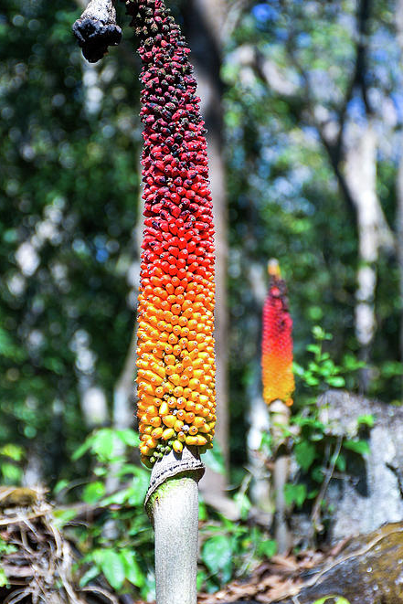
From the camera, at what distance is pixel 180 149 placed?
7.60 ft

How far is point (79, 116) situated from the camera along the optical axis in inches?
507

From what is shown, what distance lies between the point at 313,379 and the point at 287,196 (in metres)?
15.0

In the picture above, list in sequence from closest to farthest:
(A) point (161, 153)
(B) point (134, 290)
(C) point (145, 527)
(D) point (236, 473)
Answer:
1. (A) point (161, 153)
2. (C) point (145, 527)
3. (B) point (134, 290)
4. (D) point (236, 473)

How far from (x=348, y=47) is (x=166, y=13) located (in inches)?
785

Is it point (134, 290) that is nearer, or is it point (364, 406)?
point (364, 406)

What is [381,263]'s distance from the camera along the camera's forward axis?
13.9 m

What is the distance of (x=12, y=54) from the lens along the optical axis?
12084mm

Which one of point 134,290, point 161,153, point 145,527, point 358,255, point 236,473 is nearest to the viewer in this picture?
point 161,153

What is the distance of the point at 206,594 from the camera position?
4.03 metres

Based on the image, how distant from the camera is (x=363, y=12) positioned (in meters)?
12.8

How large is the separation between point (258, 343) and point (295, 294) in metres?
3.89

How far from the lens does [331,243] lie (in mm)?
16978

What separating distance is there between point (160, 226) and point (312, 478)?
2.55 meters

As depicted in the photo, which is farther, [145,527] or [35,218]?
[35,218]

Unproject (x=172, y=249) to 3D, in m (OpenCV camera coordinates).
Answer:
(-0.08, -0.15, 2.28)

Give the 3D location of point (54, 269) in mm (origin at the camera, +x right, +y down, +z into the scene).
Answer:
(-2654, -593, 14383)

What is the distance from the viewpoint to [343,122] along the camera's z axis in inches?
534

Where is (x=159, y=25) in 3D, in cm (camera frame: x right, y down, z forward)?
(-12, -82, 235)

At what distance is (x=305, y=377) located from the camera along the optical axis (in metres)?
4.42

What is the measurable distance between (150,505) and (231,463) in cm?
1707

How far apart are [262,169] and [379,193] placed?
2.55 metres

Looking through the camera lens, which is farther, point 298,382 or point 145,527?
point 298,382
